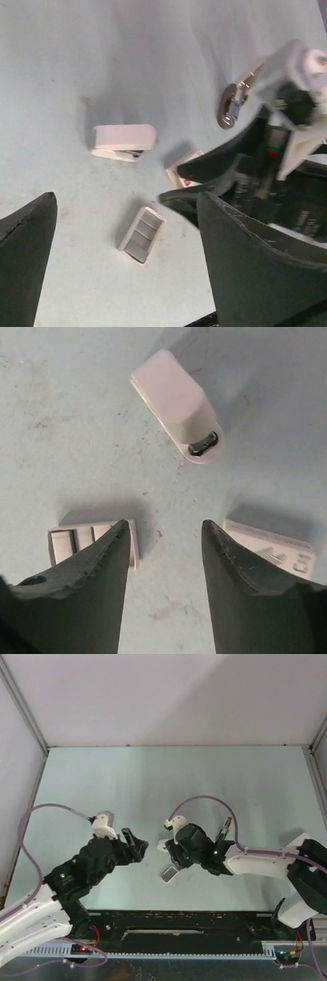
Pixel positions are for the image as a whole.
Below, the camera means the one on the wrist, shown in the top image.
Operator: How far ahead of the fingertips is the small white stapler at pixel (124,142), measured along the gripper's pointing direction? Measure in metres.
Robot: Close to 0.117 metres.
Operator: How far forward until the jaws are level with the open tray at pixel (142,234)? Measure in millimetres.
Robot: 62 millimetres.
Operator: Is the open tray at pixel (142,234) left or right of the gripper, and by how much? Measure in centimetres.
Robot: For the open tray at pixel (142,234): 1.4 centimetres to the right.
